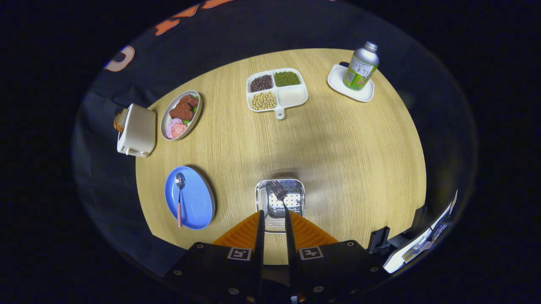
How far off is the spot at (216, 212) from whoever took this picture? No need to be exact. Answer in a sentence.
The distance from the camera to the spot at (216, 212) is 316mm.
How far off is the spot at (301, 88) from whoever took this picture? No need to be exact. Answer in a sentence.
The camera sees the spot at (301, 88) at a depth of 305mm.
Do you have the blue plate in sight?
yes
